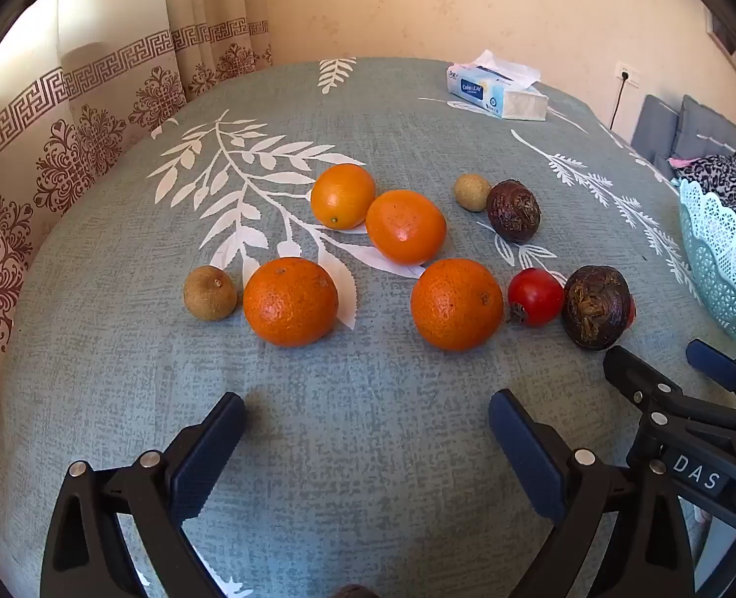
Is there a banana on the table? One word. No
What's the range from the camera to the small brown longan at (210,293)? around 124 millimeters
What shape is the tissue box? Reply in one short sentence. The tissue box is rectangular.
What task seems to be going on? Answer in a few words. Picking up or sorting fruit.
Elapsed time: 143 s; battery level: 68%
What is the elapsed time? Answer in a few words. 143 s
Estimate the camera's range to the spot at pixel (155,258). around 163 millimeters
What is the distance between the camera and the red fruit at (534,296)? around 122 millimeters
